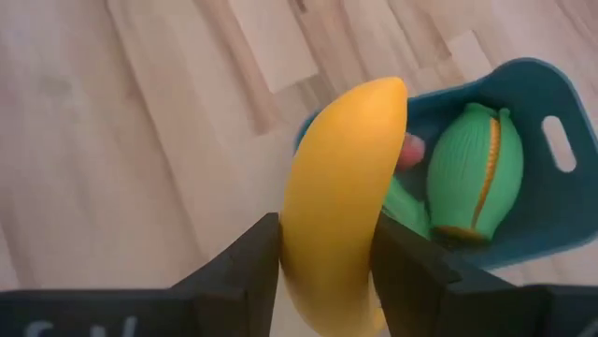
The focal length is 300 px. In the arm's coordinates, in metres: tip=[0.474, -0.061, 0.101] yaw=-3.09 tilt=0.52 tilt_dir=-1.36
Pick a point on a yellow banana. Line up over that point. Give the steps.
Yellow banana: at (341, 168)
Spot straight below the gripper: (325, 222)
Gap right in the image ≈ 0.005 m
Gap up in the image ≈ 0.014 m
Image right, in the arm's axes = (cos(yaw), sin(yaw)) = (cos(-3.09), sin(-3.09)) = (-0.999, -0.052)
Image up, in the arm's axes = (-sin(yaw), cos(yaw)) = (0.052, -0.999)
Move = gap right * image right + gap up * image up = 0.005 * (-0.999, -0.052) + 0.014 * (0.052, -0.999) = (-0.004, -0.014) m
Target = tip + move = (0.474, -0.061) + (-0.004, -0.014) = (0.470, -0.075) m
Length of the move = sqrt((-0.004)^2 + (-0.014)^2) = 0.015 m
Lined up to begin with (within 0.02 m)? 0.015 < 0.02, so yes
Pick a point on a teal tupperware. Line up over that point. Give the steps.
Teal tupperware: at (551, 112)
Spot straight below the gripper: (325, 222)
Gap right in the image ≈ 0.135 m
Gap up in the image ≈ 0.063 m
Image right, in the arm's axes = (cos(yaw), sin(yaw)) = (cos(-3.09), sin(-3.09)) = (-0.999, -0.052)
Image up, in the arm's axes = (-sin(yaw), cos(yaw)) = (0.052, -0.999)
Move = gap right * image right + gap up * image up = 0.135 * (-0.999, -0.052) + 0.063 * (0.052, -0.999) = (-0.132, -0.070) m
Target = tip + move = (0.474, -0.061) + (-0.132, -0.070) = (0.342, -0.131) m
Length of the move = sqrt((-0.132)^2 + (-0.070)^2) = 0.149 m
Lined up to begin with (within 0.02 m)? 0.149 >= 0.02, so no
